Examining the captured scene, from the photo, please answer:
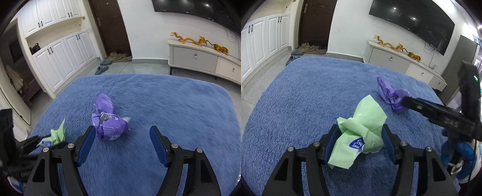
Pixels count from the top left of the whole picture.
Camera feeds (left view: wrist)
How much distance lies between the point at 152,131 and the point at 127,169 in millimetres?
64

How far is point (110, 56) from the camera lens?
2.014 m

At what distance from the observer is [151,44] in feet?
3.581

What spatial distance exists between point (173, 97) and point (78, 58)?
2.092m

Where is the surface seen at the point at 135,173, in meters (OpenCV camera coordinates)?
(0.017, 0.095, 0.097)

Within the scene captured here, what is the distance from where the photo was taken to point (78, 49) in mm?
1615

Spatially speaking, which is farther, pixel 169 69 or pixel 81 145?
pixel 169 69

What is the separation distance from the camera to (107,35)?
1.773 meters

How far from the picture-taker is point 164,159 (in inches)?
2.48

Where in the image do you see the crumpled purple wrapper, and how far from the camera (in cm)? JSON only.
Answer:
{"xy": [110, 126], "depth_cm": 12.5}

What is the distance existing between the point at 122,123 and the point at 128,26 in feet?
4.734

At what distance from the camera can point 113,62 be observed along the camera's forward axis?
5.769 ft

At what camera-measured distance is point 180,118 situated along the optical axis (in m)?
0.135

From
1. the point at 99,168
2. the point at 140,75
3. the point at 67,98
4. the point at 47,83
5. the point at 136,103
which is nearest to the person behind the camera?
the point at 99,168

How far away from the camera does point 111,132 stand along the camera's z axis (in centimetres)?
12.5

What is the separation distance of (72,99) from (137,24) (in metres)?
1.323

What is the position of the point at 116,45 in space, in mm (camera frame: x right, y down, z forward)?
(-153, -1359, 1896)
